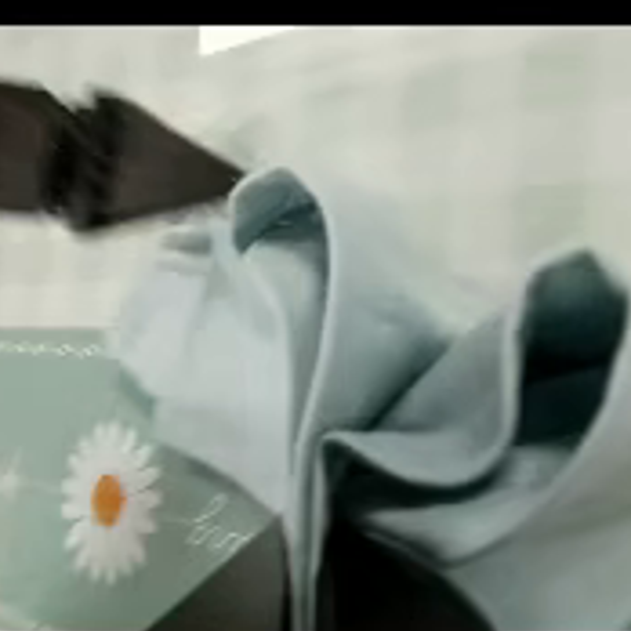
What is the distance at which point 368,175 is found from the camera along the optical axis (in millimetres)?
518

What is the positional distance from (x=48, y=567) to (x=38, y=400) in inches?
5.60

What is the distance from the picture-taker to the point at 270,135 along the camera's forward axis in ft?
1.903

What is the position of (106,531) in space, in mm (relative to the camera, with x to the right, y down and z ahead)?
(-157, 163, 614)

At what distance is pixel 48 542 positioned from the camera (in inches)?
25.94

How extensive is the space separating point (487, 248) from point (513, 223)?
1.9 centimetres

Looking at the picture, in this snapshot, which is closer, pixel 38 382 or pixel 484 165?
pixel 484 165

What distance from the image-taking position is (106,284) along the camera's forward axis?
67.5cm

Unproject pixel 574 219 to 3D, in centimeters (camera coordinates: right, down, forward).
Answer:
(13.1, -4.8, 42.8)

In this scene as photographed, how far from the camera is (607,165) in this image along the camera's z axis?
1.391 feet

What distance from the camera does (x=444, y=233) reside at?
0.475 metres

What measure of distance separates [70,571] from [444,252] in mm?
387

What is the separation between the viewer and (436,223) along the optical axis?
0.479 m

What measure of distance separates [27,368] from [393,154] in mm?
398

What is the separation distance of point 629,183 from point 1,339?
568 millimetres

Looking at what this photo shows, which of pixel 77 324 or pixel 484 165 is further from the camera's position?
pixel 77 324

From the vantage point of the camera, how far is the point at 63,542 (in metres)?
0.646

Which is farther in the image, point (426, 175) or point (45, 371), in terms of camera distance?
point (45, 371)

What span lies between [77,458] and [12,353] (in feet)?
0.487

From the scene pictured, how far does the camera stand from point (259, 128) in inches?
23.12

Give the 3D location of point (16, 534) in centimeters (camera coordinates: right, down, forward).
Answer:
(-25.4, 18.6, 69.1)
